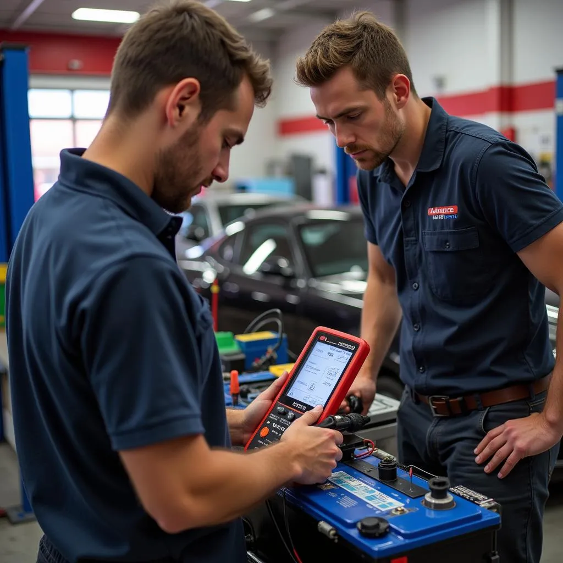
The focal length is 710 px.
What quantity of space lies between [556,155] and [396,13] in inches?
302

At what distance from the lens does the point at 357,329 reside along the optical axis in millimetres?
3992

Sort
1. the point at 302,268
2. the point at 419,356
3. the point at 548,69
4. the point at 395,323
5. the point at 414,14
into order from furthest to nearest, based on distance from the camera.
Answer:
1. the point at 414,14
2. the point at 548,69
3. the point at 302,268
4. the point at 395,323
5. the point at 419,356

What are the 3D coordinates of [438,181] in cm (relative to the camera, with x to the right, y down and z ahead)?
(43, -27, 193)

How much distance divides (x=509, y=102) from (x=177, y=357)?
9.63m

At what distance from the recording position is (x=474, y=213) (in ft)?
6.03

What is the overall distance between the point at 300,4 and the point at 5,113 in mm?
8985

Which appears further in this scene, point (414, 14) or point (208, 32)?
point (414, 14)

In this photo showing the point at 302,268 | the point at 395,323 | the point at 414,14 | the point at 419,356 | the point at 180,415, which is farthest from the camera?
the point at 414,14

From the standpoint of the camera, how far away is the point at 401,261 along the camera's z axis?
2.09m

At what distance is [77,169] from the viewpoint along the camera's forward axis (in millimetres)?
1162

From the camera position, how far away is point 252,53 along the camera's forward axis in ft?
4.08

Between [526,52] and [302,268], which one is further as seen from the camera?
[526,52]

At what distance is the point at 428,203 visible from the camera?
1.96m

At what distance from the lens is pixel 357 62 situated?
1.88 meters

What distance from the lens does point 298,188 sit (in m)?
13.4

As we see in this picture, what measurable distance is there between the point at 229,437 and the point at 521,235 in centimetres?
87

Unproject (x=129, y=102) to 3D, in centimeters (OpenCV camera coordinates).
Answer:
(-25, -29, 115)

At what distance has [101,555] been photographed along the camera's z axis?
1.17 meters

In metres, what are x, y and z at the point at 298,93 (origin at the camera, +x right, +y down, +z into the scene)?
(0.34, -3.70, 13.97)

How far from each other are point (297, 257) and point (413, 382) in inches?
105

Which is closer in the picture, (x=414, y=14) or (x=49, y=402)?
(x=49, y=402)

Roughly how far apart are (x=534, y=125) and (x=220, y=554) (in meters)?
9.15
